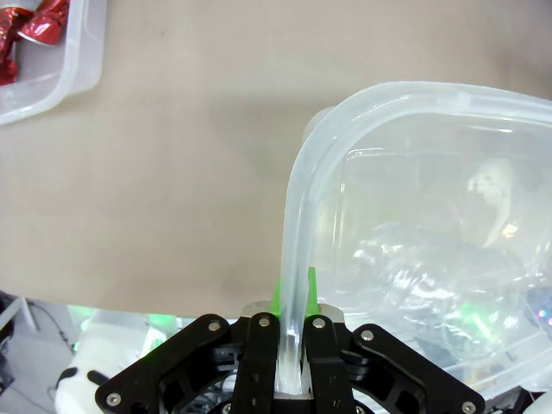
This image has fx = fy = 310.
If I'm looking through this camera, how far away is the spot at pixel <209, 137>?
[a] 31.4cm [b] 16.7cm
[a]
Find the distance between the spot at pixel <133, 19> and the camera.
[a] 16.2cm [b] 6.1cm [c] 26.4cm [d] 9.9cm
[c]
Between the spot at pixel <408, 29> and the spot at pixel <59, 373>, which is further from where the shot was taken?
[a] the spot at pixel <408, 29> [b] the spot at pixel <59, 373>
[b]
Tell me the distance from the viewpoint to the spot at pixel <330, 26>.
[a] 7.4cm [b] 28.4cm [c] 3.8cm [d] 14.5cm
[b]
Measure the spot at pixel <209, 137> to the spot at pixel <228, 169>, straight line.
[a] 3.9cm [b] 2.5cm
[a]
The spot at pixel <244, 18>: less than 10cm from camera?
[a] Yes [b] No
[b]
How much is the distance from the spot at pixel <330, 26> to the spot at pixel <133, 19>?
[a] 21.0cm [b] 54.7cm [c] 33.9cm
[a]
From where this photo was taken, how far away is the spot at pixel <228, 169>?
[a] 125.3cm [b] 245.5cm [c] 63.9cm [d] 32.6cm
[d]
